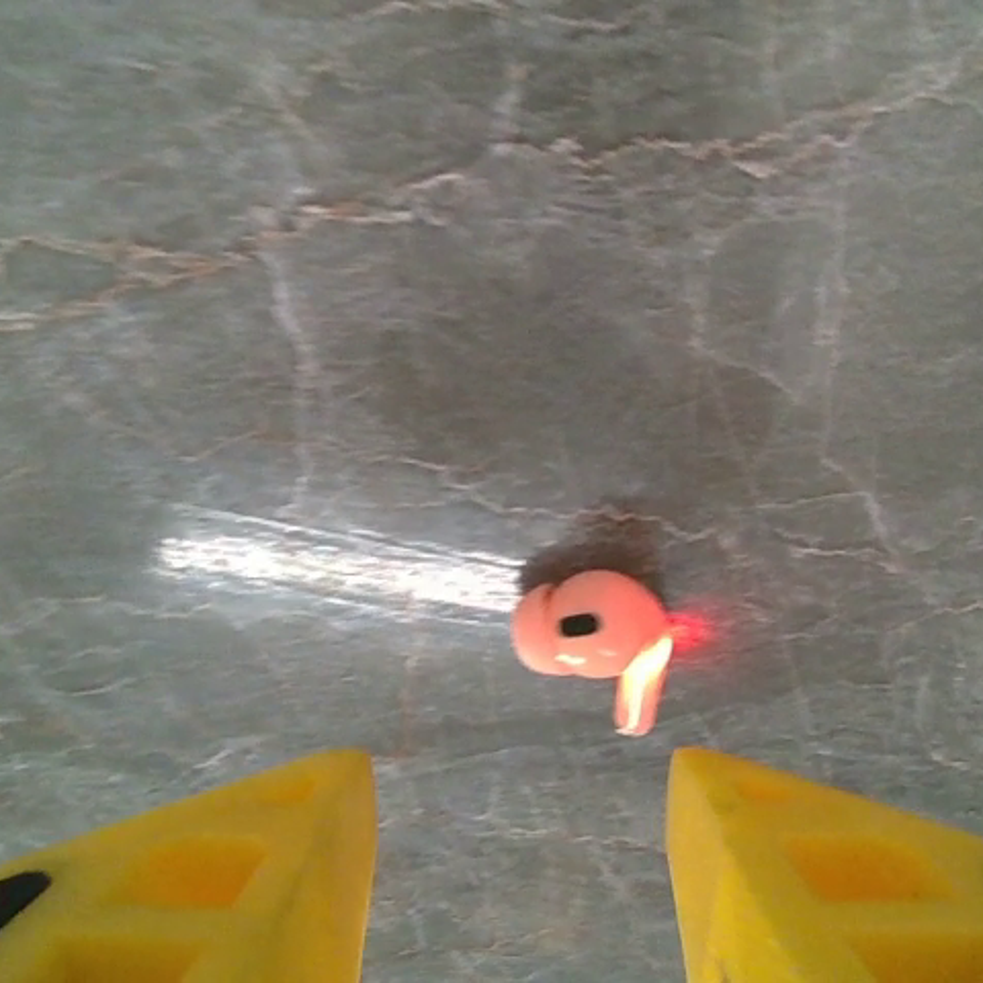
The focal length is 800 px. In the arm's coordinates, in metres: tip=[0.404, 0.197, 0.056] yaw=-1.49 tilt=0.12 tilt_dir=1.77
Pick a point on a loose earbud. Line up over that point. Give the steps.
Loose earbud: pixel (586, 625)
Where the gripper would land: (542, 645)
Error right in the picture ≈ 0.006 m
Error up in the picture ≈ 0.004 m
Picture right, in the arm's axes = (cos(yaw), sin(yaw)) = (cos(-1.49), sin(-1.49)) = (0.081, -0.997)
Picture up, in the arm's axes = (-sin(yaw), cos(yaw)) = (0.997, 0.081)
Move = error right × picture right + error up × picture up = 0.006 × (0.081, -0.997) + 0.004 × (0.997, 0.081) = (0.004, -0.006) m
Goal = tip + move = (0.404, 0.197) + (0.004, -0.006) = (0.408, 0.191) m
Length of the move = √(0.004² + (-0.006)²) = 0.007 m
Lined up already (within 0.02 m)? 0.007 < 0.02, so yes
